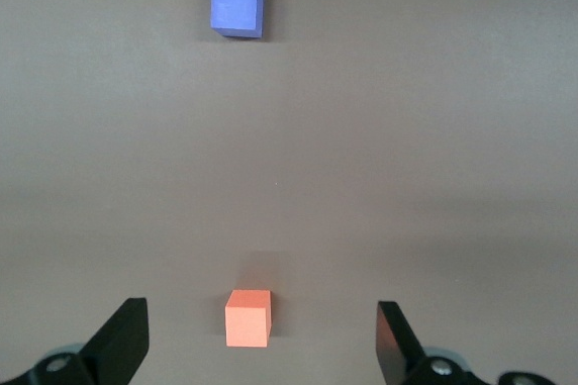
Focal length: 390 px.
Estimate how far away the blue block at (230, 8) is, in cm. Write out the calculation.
True size ≈ 6.6 cm
Edge pixels: (212, 8), (262, 10)
Size in pixels = √((262 - 212)² + (10 - 8)²) = 50 px
Depth = focal length × true size / size in pixels = 390 × 6.6 / 50 = 51.5 cm
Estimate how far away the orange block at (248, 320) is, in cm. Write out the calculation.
True size ≈ 8.1 cm
Edge pixels: (248, 290), (248, 346)
Size in pixels = 346 - 290 = 56 px
Depth = focal length × true size / size in pixels = 390 × 8.1 / 56 = 56.4 cm
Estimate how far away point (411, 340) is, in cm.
11.8
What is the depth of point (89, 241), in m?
0.634
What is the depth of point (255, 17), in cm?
51.0
